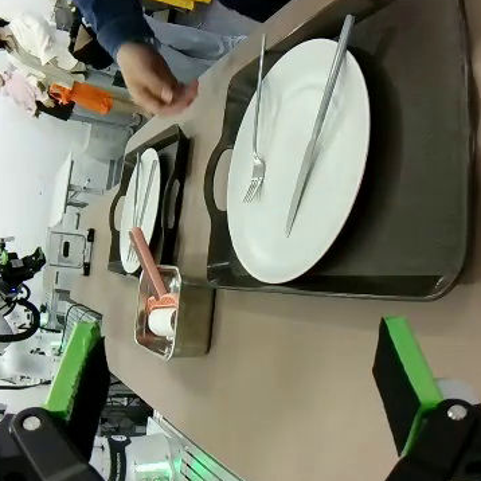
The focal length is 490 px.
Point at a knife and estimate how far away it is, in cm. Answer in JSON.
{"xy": [350, 19], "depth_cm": 44.7}
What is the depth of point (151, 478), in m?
0.961
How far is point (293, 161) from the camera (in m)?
0.521
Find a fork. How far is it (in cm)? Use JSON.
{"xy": [257, 178], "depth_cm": 57.4}
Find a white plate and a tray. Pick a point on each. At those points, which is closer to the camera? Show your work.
White plate: at (272, 255), depth ≈ 51.3 cm
Tray: at (401, 247), depth ≈ 36.9 cm
Comparison: 36.9 < 51.3
Closer to the camera: tray
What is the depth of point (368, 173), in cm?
41.7
